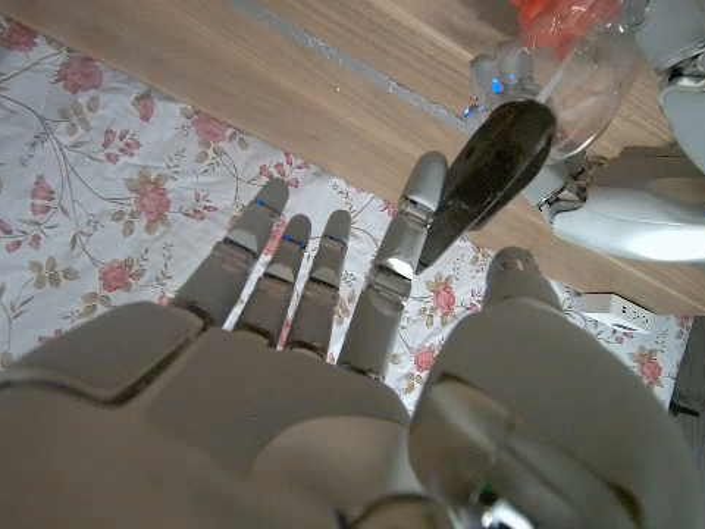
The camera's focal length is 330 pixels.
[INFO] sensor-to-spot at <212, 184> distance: 57 centimeters.
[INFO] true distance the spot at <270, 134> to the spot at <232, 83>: 10 centimeters.
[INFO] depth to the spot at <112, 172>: 52 centimeters.
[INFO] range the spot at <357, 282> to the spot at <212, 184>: 32 centimeters.
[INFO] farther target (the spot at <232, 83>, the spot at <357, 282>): The spot at <357, 282>.
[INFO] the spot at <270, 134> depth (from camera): 56 centimeters.
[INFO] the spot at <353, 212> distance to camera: 65 centimeters.
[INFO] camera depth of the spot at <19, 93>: 47 centimeters.
